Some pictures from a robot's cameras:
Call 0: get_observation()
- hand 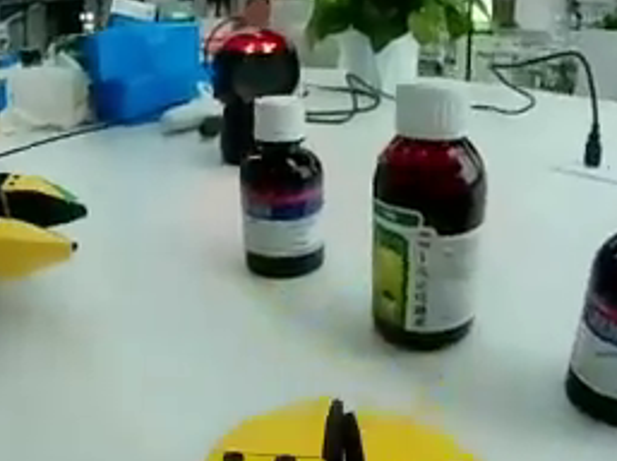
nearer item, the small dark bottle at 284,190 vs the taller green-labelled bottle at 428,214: taller green-labelled bottle
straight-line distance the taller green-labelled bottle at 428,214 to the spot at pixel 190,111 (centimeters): 54
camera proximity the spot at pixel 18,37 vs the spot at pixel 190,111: spot at pixel 190,111
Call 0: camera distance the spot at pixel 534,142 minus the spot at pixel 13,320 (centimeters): 32
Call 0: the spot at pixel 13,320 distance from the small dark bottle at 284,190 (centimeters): 17
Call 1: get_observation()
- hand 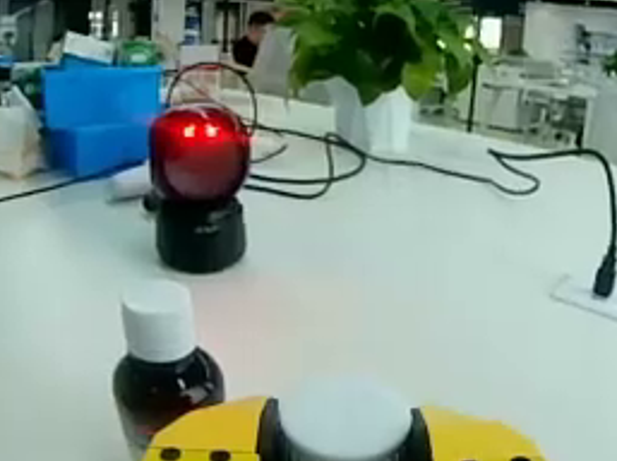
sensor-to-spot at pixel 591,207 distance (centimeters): 61
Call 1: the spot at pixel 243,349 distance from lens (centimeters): 33
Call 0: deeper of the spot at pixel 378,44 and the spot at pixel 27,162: spot at pixel 378,44
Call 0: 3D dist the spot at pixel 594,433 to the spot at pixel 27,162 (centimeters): 63
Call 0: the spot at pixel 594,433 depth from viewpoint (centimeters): 16
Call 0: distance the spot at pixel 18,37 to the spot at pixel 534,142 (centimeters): 654
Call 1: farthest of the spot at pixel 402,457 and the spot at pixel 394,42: spot at pixel 394,42
